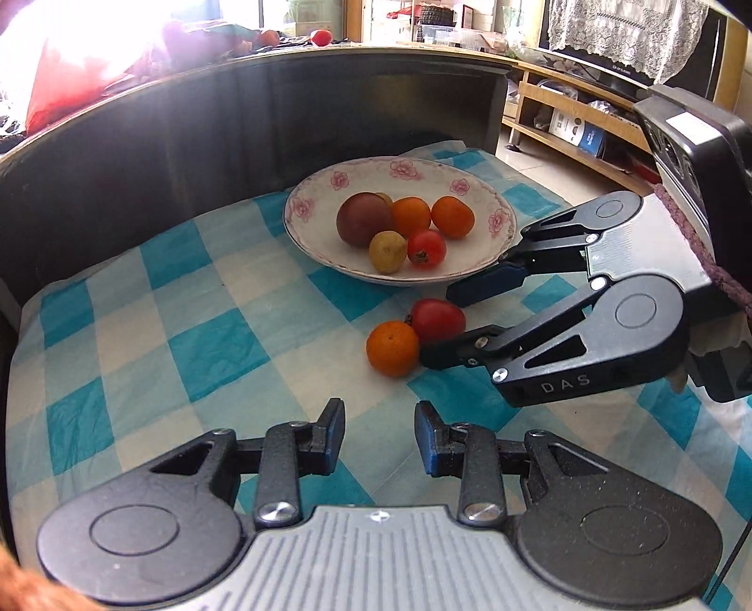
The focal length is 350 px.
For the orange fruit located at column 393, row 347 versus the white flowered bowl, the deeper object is the white flowered bowl.
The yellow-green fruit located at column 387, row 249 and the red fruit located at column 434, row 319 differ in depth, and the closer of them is the red fruit.
